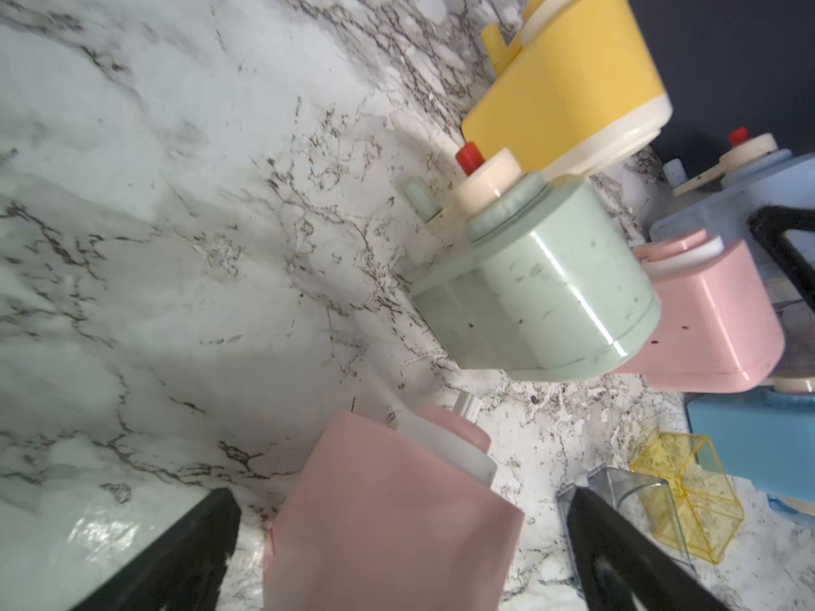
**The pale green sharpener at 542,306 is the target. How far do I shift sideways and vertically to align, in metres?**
Needs 0.047 meters to the right and 0.040 meters up to point at the pale green sharpener at 542,306.

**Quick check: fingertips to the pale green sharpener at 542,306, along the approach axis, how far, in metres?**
Roughly 0.036 meters.

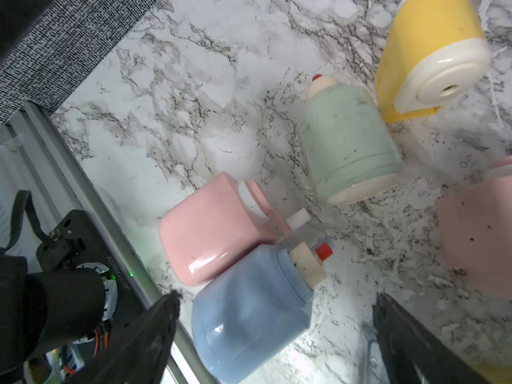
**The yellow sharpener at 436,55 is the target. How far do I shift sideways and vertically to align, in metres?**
Needs 0.099 meters to the right and 0.096 meters up to point at the yellow sharpener at 436,55.

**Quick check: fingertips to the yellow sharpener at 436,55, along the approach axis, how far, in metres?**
Roughly 0.092 meters.

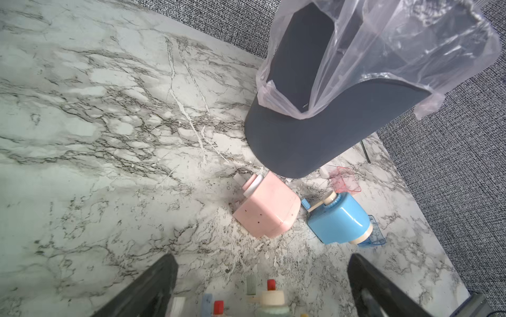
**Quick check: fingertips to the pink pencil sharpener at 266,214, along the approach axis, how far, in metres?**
Roughly 0.100 meters.

